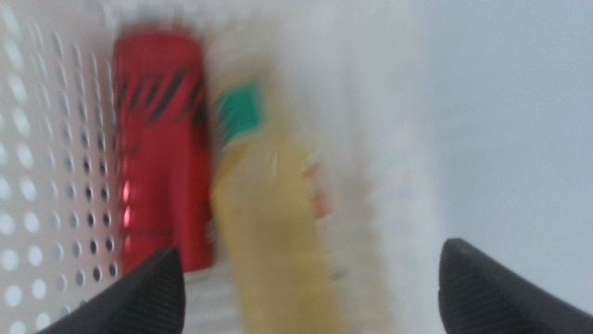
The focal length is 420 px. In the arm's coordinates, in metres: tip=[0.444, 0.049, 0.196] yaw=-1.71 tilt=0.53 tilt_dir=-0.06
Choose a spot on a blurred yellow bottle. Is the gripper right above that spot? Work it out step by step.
Blurred yellow bottle: at (273, 232)
Where the gripper would land: (318, 250)
Error right in the picture: about -0.024 m
Error up in the picture: about 0.010 m
Picture right, in the arm's axes = (cos(yaw), sin(yaw)) = (cos(-1.71), sin(-1.71)) = (-0.139, -0.990)
Picture up, in the arm's axes = (-sin(yaw), cos(yaw)) = (0.990, -0.139)
Move = error right * picture right + error up * picture up = -0.024 * (-0.139, -0.990) + 0.010 * (0.990, -0.139) = (0.013, 0.022) m
Target = tip + move = (0.444, 0.049) + (0.013, 0.022) = (0.457, 0.071) m
Length of the move = sqrt(0.013^2 + 0.022^2) = 0.026 m
Lined up (within 0.02 m)? 0.026 >= 0.02, so no
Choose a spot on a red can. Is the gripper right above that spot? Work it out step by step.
Red can: at (162, 158)
Where the gripper would land: (318, 250)
Error right in the picture: about -0.091 m
Error up in the picture: about 0.057 m
Picture right, in the arm's axes = (cos(yaw), sin(yaw)) = (cos(-1.71), sin(-1.71)) = (-0.139, -0.990)
Picture up, in the arm's axes = (-sin(yaw), cos(yaw)) = (0.990, -0.139)
Move = error right * picture right + error up * picture up = -0.091 * (-0.139, -0.990) + 0.057 * (0.990, -0.139) = (0.069, 0.082) m
Target = tip + move = (0.444, 0.049) + (0.069, 0.082) = (0.513, 0.131) m
Length of the move = sqrt(0.069^2 + 0.082^2) = 0.107 m
Lined up (within 0.02 m)? 0.107 >= 0.02, so no
